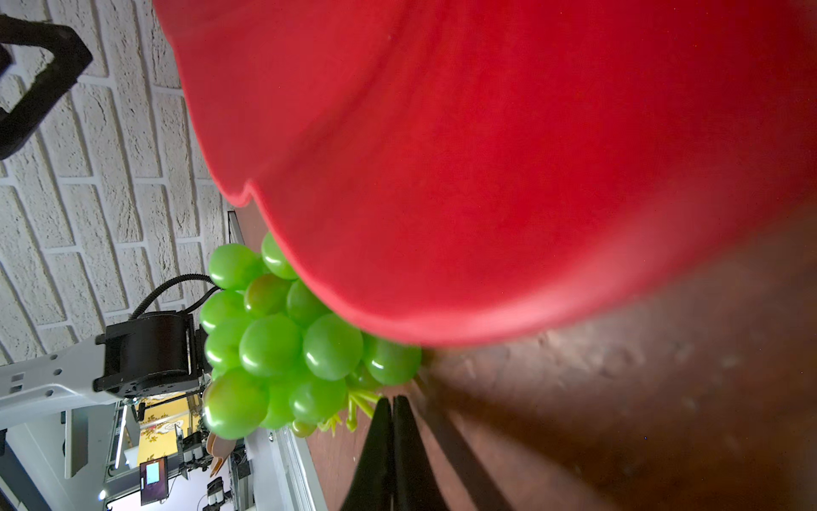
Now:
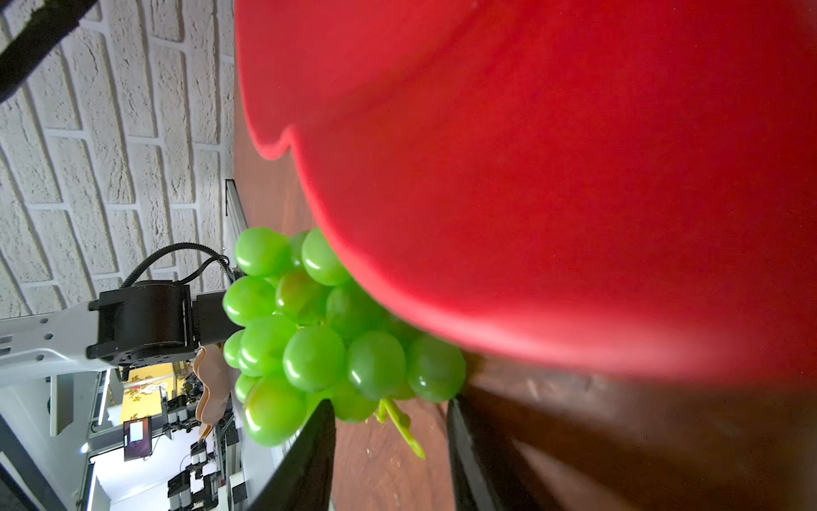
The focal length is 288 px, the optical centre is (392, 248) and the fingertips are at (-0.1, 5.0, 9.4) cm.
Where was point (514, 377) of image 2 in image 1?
[456, 361]
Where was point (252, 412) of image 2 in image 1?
[211, 406]
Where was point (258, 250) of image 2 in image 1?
[231, 264]
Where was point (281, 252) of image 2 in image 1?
[252, 265]
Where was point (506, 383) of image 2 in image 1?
[450, 366]
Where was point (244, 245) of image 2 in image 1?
[216, 261]
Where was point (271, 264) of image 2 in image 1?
[243, 276]
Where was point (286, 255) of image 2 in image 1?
[256, 267]
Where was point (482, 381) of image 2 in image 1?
[434, 367]
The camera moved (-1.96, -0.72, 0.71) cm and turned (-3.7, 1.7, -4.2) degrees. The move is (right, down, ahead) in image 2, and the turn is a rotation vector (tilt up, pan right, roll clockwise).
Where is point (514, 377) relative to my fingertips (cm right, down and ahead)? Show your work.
In image 1: (456, 361)
Lens distortion: small
Without the rotation = (456, 361) rotated by (3.7, -1.7, 4.2) degrees = (438, 343)
Shift in x = 438 − 514 = -76 px
Pixels from centre = 438 − 392 = 46 px
Depth = (focal length × move right − pixels from centre × move ahead) ÷ shift = (288 × (-1.96) − 46 × 0.71) ÷ (-76) = (-564.48 − 32.66) ÷ (-76) = -597.14 ÷ (-76) = 7.9 cm
Right of the camera ≈ 3.4 cm
Down from the camera ≈ 3.3 cm
From the fingertips = (right, down, depth) − fingertips = (3.4, 3.3, 7.9) − (-0.1, 5.0, 9.4) = (3.5, -1.7, -1.5) cm
If I closed now, would that point be between the fingertips? no
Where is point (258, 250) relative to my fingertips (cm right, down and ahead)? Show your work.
In image 1: (231, 264)
Lens distortion: small
Without the rotation = (231, 264) rotated by (3.7, -1.7, 4.2) degrees = (220, 233)
Shift in x = 220 − 258 = -38 px
Pixels from centre = 220 − 392 = -172 px
Depth = (focal length × move right − pixels from centre × move ahead) ÷ shift = (288 × (-1.96) − (-172) × 0.71) ÷ (-38) = (-564.48 − (-122.12)) ÷ (-38) = -442.36 ÷ (-38) = 11.6 cm
Right of the camera = (x − centre x) × depth ÷ focal length = (258 − 392) × 11.6 ÷ 288 = -5.4 cm
Down from the camera = (y − centre y) × depth ÷ focal length = (250 − 248) × 11.6 ÷ 288 = 0.1 cm
From the fingertips = (right, down, depth) − fingertips = (-5.4, 0.1, 11.6) − (-0.1, 5.0, 9.4) = (-5.3, -4.9, 2.2) cm
If I closed now, would that point be between the fingertips? no
